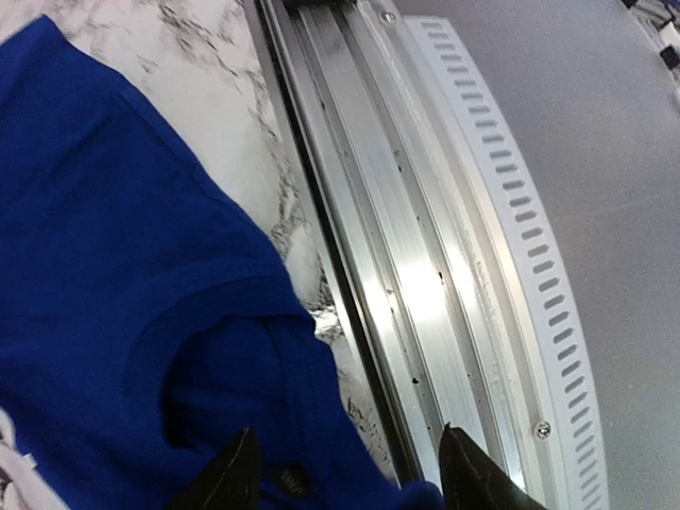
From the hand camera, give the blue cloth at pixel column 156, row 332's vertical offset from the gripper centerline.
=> Up 0.2 inches
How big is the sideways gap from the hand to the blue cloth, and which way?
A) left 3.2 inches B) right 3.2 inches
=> A) left 3.2 inches
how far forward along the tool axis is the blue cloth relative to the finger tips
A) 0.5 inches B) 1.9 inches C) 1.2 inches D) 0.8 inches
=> B) 1.9 inches
